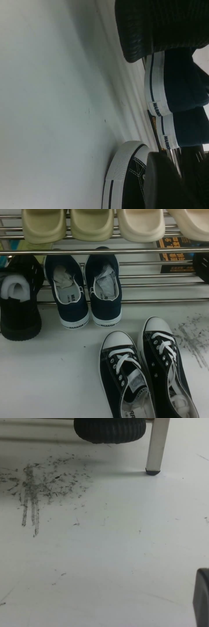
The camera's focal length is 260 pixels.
The estimated depth of the shoes at x=176, y=83 from the camera is 357 millimetres.
The Euclidean distance from the shoes at x=176, y=83 to the spot at x=14, y=158 measures 237 millimetres.
As the crow flies, the spot at x=62, y=99 to the spot at x=19, y=172 is 108 millimetres.
Going straight from the spot at x=79, y=188 to the spot at x=186, y=61 covers 215 millimetres.
Checking the spot at x=62, y=99 against the spot at x=19, y=172, the one with less depth is the spot at x=19, y=172.
